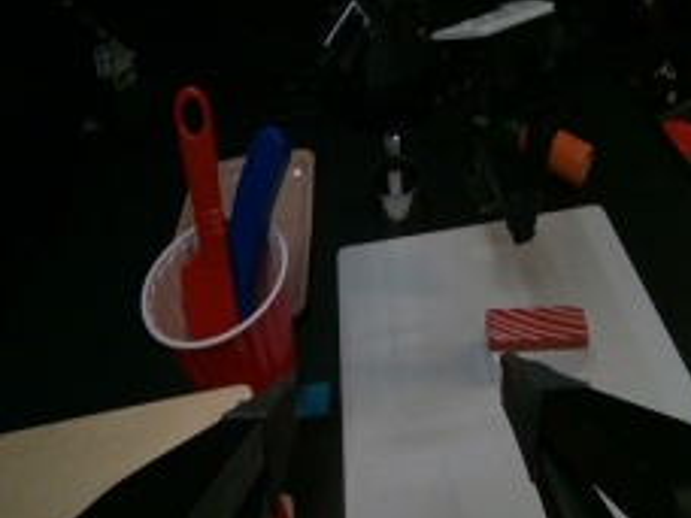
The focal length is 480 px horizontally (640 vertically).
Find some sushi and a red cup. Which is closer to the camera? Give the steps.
Sushi: pixel (550, 331), depth ≈ 36.4 cm
Red cup: pixel (250, 358), depth ≈ 31.7 cm
Depths: 31.7 < 36.4
Answer: red cup
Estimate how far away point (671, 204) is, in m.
0.484
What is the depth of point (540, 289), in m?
0.439
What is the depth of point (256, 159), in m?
0.321
